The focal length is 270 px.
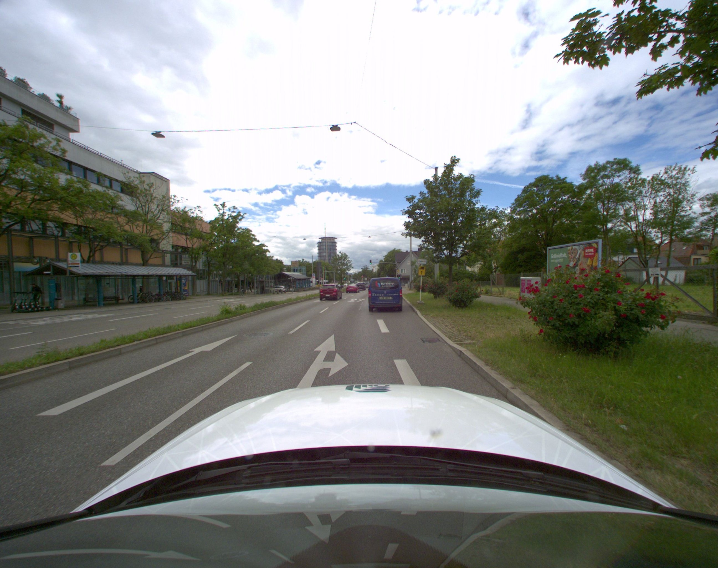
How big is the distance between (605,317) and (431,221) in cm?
1294

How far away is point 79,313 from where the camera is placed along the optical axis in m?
17.6

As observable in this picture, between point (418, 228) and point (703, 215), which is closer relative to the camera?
point (418, 228)

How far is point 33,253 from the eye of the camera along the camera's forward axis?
25.1m

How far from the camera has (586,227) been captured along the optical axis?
97.7 ft

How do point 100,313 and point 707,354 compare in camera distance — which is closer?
point 707,354

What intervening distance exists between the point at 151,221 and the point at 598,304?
3587 cm

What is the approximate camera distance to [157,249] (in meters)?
35.2

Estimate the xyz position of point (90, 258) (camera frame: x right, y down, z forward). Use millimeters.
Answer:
(-31304, -2747, 30812)

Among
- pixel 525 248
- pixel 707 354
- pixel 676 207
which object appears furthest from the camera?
pixel 525 248

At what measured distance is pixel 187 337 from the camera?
774cm

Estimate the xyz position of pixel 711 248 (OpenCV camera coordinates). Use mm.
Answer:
(9700, -942, 7493)

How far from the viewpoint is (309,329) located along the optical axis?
902 centimetres

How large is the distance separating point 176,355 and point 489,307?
40.4 feet

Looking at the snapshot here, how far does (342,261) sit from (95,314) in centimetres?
3837

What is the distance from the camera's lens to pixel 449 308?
523 inches

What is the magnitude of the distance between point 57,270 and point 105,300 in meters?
4.42

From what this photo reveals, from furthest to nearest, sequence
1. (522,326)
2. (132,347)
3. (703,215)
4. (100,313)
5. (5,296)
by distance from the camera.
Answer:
1. (703,215)
2. (5,296)
3. (100,313)
4. (522,326)
5. (132,347)

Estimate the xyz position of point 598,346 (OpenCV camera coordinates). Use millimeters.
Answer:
(4346, 1172, 4975)

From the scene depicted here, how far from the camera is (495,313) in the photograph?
465 inches

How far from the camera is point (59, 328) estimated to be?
11.0 meters

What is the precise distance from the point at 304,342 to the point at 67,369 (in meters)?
4.36

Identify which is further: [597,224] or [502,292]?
[597,224]
